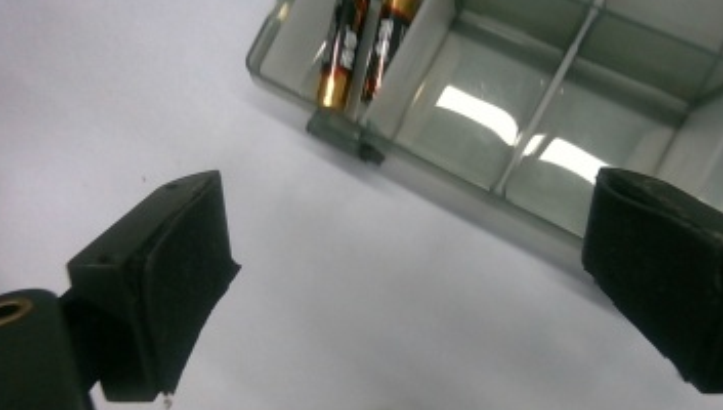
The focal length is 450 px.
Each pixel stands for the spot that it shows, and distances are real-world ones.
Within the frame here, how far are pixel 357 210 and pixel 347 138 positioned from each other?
41 mm

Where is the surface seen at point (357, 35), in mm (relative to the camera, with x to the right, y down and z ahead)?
(-2, -68, 178)

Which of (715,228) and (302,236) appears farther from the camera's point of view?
(302,236)

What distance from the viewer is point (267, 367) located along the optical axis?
7.60 inches

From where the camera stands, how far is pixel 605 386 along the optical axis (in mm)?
162

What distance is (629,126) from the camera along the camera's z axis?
0.16 meters

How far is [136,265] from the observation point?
6.5 cm

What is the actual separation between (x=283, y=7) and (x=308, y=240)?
0.09 meters

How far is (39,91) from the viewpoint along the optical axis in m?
0.23

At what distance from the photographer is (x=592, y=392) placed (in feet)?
0.53

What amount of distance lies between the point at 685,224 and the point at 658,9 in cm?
13.8

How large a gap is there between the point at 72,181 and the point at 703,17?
0.922ft

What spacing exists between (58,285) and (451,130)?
200mm

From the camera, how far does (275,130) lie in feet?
0.64

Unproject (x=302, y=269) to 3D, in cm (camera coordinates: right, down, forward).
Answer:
(-2.5, 2.7, 19.1)

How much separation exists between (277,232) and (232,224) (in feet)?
0.07

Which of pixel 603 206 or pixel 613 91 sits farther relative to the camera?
pixel 613 91

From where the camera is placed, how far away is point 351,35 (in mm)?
176

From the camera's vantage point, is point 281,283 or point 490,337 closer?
point 490,337

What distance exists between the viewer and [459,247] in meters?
0.18

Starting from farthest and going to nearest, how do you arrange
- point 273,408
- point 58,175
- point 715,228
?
point 58,175, point 273,408, point 715,228

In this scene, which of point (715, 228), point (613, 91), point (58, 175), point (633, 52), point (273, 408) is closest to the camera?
point (715, 228)

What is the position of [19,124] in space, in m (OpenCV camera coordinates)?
(-0.174, -0.041, 0.230)
